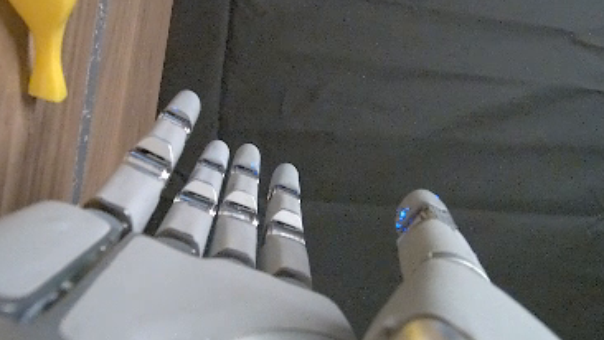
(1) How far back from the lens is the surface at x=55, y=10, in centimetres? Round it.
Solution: 14 centimetres
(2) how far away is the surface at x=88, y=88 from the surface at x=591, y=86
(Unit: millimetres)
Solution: 769 millimetres
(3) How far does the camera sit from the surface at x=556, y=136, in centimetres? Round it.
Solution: 66 centimetres
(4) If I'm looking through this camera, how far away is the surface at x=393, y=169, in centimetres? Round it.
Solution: 59 centimetres
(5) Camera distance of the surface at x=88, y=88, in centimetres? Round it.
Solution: 24 centimetres
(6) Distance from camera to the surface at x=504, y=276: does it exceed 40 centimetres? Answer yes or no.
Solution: Yes
